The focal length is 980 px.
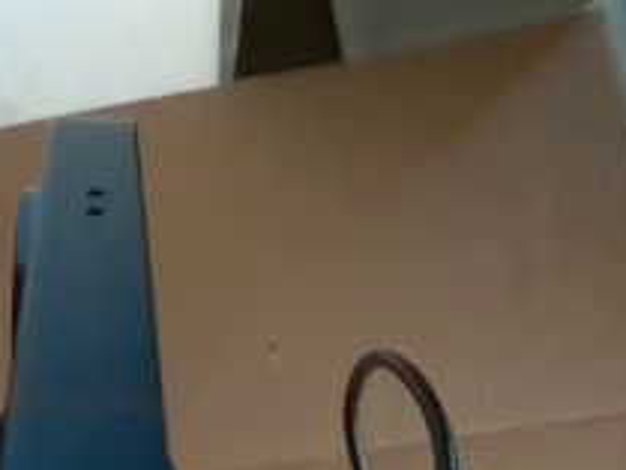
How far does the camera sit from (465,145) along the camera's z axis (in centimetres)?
108.7

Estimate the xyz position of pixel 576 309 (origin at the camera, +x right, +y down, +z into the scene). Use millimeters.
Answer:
(255, 73, 1085)

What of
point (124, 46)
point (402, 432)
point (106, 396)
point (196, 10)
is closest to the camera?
point (106, 396)

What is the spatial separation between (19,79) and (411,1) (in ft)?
1.508

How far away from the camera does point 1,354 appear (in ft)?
3.418

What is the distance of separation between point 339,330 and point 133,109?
32.5 cm

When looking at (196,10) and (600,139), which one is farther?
(600,139)

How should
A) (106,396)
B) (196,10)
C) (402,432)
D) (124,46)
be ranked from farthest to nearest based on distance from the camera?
(402,432), (124,46), (196,10), (106,396)

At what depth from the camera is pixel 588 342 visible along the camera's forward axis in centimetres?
108.4

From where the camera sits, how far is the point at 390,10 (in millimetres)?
1114

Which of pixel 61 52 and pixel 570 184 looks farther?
pixel 570 184

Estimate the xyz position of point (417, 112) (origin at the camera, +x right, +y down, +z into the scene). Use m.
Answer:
(0.105, -0.132, 1.086)

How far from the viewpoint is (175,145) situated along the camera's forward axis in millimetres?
1067

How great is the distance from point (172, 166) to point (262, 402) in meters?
0.269

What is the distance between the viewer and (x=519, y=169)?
3.571 feet

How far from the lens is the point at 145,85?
40.36 inches

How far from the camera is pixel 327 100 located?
108.1 cm

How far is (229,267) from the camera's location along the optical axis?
1064 mm

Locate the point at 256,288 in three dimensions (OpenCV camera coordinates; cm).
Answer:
(-6.5, 5.7, 106.5)

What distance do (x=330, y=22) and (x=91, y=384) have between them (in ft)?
3.433

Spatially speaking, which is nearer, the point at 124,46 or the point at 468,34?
the point at 124,46

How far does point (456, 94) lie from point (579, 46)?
0.136 meters

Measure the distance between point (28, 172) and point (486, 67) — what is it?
0.508 m
